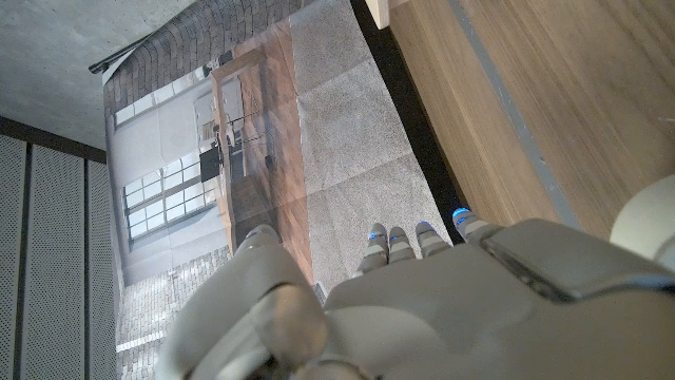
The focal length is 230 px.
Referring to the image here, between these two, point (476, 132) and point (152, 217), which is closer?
point (476, 132)

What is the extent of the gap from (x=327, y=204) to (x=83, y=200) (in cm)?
132.2

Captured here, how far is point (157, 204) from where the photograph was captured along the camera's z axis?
593 mm

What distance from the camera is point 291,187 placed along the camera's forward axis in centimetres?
50.5

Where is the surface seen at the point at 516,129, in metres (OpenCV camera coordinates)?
(0.183, -0.069, 0.242)

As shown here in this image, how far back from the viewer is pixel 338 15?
1.863 ft

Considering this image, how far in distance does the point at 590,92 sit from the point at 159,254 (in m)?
0.745

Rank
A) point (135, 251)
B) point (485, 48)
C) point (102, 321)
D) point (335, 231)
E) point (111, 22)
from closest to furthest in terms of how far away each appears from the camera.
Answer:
point (485, 48), point (335, 231), point (135, 251), point (111, 22), point (102, 321)

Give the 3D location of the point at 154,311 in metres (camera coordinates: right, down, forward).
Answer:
(-0.422, 0.232, 0.535)

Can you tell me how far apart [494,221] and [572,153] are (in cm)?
18.8

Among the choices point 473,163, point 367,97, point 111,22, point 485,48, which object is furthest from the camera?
point 111,22

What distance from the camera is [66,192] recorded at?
41.70 inches

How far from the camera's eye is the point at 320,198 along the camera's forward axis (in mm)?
483

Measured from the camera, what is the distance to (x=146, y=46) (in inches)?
28.94

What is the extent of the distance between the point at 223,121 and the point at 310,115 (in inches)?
9.39

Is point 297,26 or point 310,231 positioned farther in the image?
point 297,26

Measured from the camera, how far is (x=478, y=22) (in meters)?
0.246

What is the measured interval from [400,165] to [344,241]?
17.4 cm

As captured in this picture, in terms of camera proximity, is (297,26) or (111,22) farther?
(111,22)

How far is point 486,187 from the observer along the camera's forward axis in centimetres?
34.7

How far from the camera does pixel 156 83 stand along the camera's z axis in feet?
2.254

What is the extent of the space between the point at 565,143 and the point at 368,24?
0.536m

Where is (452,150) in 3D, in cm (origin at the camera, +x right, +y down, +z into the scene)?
(20.9, -8.7, 42.8)
